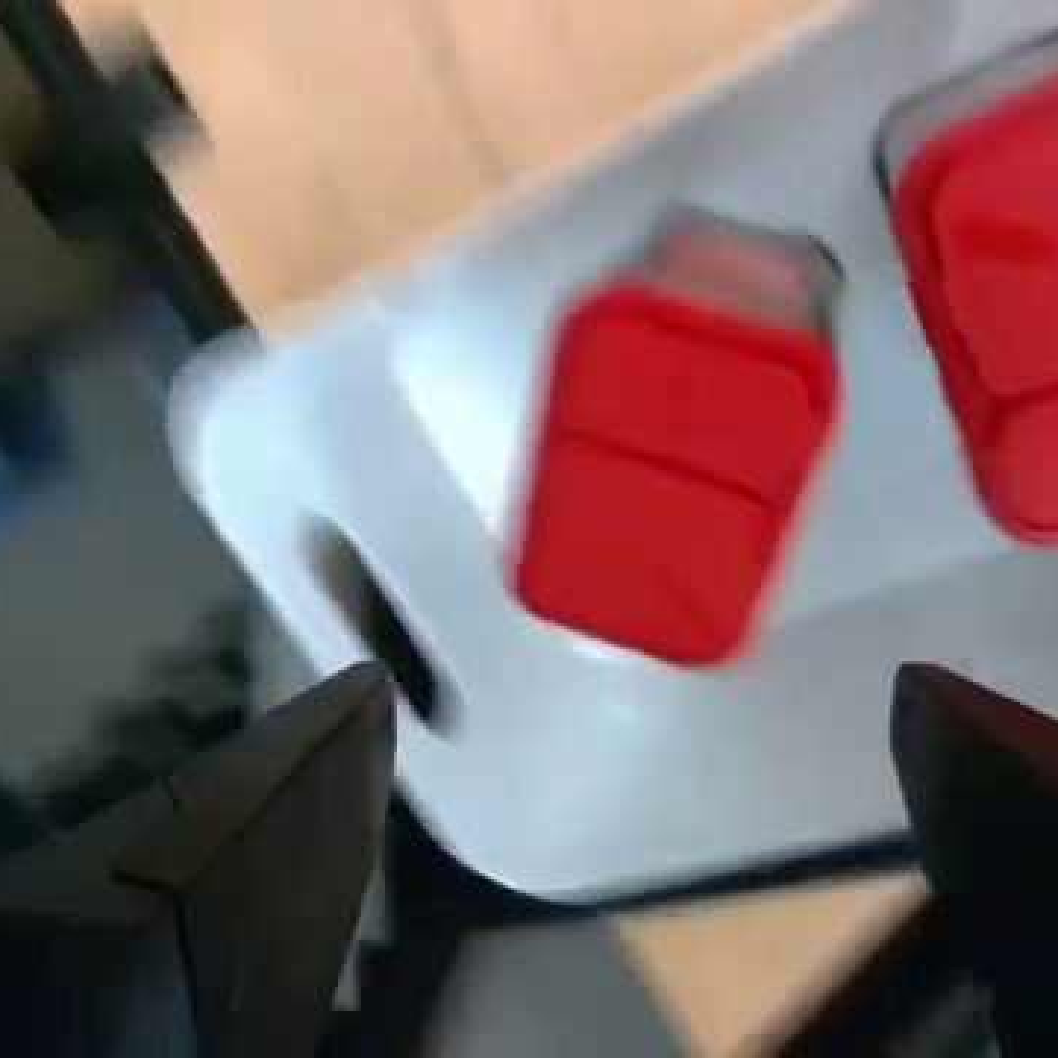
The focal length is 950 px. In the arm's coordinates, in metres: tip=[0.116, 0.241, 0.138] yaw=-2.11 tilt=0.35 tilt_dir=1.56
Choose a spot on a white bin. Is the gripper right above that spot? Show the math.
White bin: pixel (492, 750)
Spot straight below the gripper: (728, 479)
Error right in the picture ≈ -0.053 m
Error up in the picture ≈ -0.093 m
Picture right, in the arm's axes = (cos(yaw), sin(yaw)) = (cos(-2.11), sin(-2.11)) = (-0.513, -0.858)
Picture up, in the arm's axes = (-sin(yaw), cos(yaw)) = (0.858, -0.513)
Move = error right × picture right + error up × picture up = -0.053 × (-0.513, -0.858) + (-0.093) × (0.858, -0.513) = (-0.053, 0.093) m
Goal = tip + move = (0.116, 0.241) + (-0.053, 0.093) = (0.063, 0.334) m
Distance to move = √((-0.053)² + 0.093²) = 0.107 m
Lined up (within 0.02 m)? 0.107 ≥ 0.02, so no
